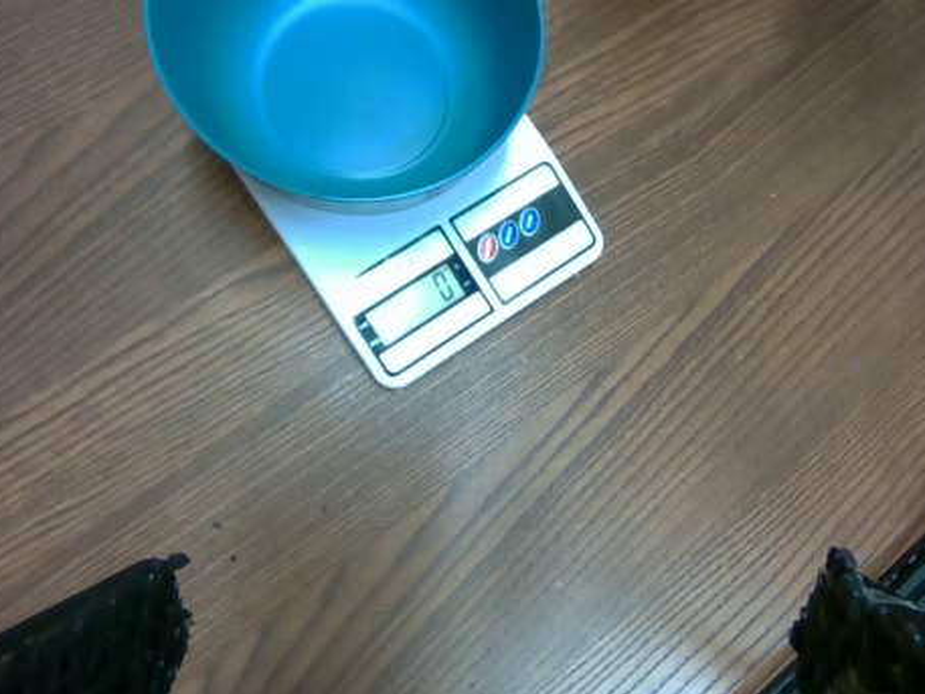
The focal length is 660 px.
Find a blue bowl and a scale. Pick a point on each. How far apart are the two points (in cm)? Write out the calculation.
Blue bowl: pixel (353, 98), depth ~ 34.6 cm
Scale: pixel (426, 272), depth ~ 35.6 cm
Offset in the image plane ~ 9.8 cm
Depth offset = 35.6 - 34.6 = 1.0 cm
Distance = sqrt(offset in the image plane**2 + depth offset**2) = sqrt(9.8**2 + 1.0**2) = 9.9 cm
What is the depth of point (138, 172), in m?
0.355
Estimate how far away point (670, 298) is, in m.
0.398
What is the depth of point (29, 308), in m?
0.337
